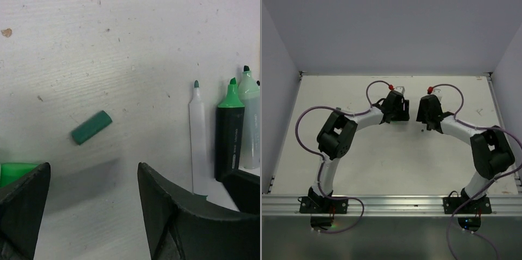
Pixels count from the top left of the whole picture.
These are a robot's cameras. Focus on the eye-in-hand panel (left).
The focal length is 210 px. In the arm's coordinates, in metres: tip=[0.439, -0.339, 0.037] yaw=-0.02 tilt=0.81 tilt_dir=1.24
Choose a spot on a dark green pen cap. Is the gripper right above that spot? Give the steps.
Dark green pen cap: pixel (91, 127)
Going straight down, the gripper lands at: (90, 160)
Error right in the image: about -0.001 m
Error up in the image: about 0.026 m
Image right, in the arm's axes = (cos(yaw), sin(yaw)) = (cos(-0.02), sin(-0.02)) = (1.000, -0.020)
Image up, in the arm's axes = (-sin(yaw), cos(yaw)) = (0.020, 1.000)
Move = error right * image right + error up * image up = -0.001 * (1.000, -0.020) + 0.026 * (0.020, 1.000) = (0.000, 0.026) m
Goal = tip + move = (0.439, -0.339) + (0.000, 0.026) = (0.439, -0.313) m
Length of the move = sqrt(0.000^2 + 0.026^2) = 0.026 m
Lined up (within 0.02 m)? 0.026 >= 0.02, so no
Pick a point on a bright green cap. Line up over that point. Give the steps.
Bright green cap: pixel (16, 171)
Going straight down, the gripper lands at: (90, 160)
Error right in the image: about -0.053 m
Error up in the image: about -0.001 m
Image right, in the arm's axes = (cos(yaw), sin(yaw)) = (cos(-0.02), sin(-0.02)) = (1.000, -0.020)
Image up, in the arm's axes = (-sin(yaw), cos(yaw)) = (0.020, 1.000)
Move = error right * image right + error up * image up = -0.053 * (1.000, -0.020) + (-0.001) * (0.020, 1.000) = (-0.053, 0.000) m
Goal = tip + move = (0.439, -0.339) + (-0.053, 0.000) = (0.386, -0.339) m
Length of the move = sqrt((-0.053)^2 + 0.000^2) = 0.053 m
Lined up before the move (within 0.02 m)? 0.053 >= 0.02, so no
